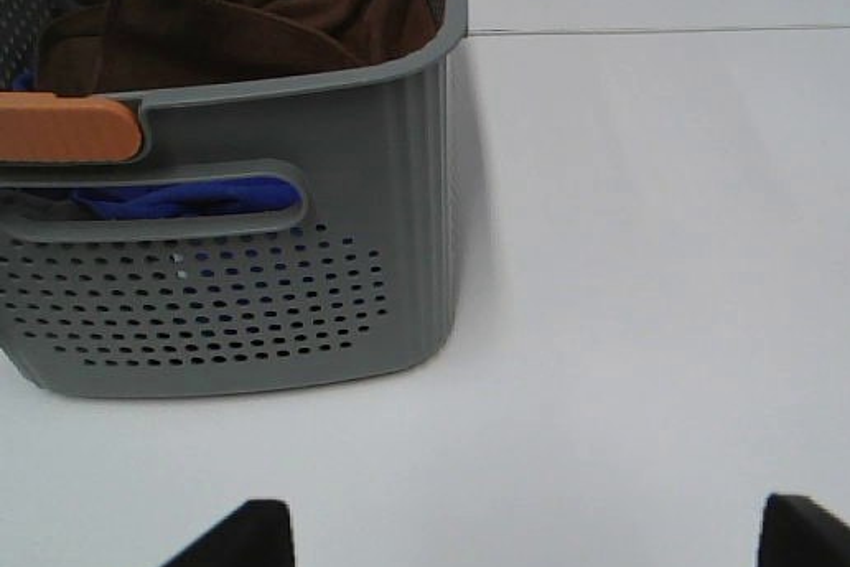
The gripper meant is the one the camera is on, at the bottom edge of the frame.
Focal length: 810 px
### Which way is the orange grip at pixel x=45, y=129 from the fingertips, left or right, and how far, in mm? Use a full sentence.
Lining my fingers up with the orange grip at pixel x=45, y=129 takes a sideways move of 165 mm to the left.

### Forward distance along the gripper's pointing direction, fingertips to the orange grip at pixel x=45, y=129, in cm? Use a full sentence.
The forward distance from the fingertips along the tool axis to the orange grip at pixel x=45, y=129 is 19.6 cm.

